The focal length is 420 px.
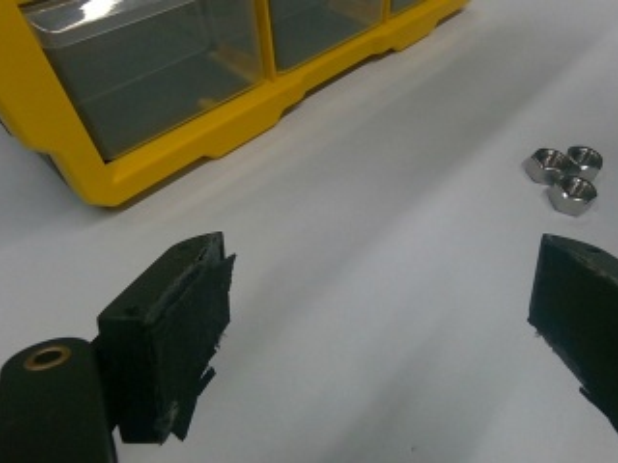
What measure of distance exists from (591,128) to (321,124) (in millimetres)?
191

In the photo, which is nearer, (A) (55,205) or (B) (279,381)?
(B) (279,381)

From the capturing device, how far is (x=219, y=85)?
25.9cm

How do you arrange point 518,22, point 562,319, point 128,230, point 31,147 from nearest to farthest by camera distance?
point 562,319 → point 31,147 → point 128,230 → point 518,22

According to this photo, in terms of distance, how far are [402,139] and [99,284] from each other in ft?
0.650

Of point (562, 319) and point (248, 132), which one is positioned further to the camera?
point (248, 132)

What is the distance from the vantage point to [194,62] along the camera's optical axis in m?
0.239

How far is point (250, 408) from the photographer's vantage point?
0.174 m

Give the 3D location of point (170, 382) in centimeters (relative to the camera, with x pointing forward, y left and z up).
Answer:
(6.7, 2.1, -2.4)

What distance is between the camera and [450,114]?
0.967 ft

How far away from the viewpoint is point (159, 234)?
23.6 centimetres

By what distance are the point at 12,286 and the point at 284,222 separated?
138 millimetres

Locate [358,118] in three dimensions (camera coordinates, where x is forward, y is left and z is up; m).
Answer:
(0.295, -0.035, 0.080)

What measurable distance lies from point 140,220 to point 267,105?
0.108 meters

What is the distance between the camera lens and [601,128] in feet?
0.914

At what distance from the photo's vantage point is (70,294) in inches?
8.43

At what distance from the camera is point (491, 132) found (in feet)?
0.919

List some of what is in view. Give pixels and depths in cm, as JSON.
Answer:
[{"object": "nuts", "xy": [566, 176], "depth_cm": 23.6}]
